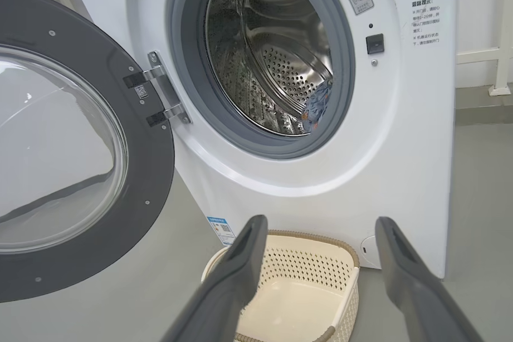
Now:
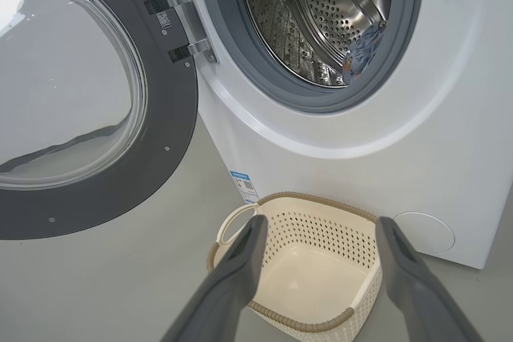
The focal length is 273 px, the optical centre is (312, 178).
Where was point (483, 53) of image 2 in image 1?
[403, 106]
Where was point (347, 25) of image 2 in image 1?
[302, 80]
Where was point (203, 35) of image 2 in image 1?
[176, 101]
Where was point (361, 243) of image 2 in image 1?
[336, 269]
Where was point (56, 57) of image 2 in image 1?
[46, 132]
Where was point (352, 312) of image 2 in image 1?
[334, 330]
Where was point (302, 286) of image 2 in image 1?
[285, 318]
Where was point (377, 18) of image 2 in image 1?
[327, 74]
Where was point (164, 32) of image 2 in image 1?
[141, 102]
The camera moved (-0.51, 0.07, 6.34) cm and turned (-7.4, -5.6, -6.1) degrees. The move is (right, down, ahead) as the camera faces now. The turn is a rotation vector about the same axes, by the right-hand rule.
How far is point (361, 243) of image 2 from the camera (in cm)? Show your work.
Same point in image 1: (336, 269)
Lens distortion: small
Without the rotation = (336, 269) rotated by (7.4, 5.6, 6.1) degrees = (354, 235)
Shift in y = 235 - 243 = -8 px, too small to triangulate
Depth ≈ 48.2 cm
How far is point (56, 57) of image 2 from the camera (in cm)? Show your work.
Same point in image 1: (46, 132)
Lens distortion: too large to triangulate
Depth ≈ 33.2 cm
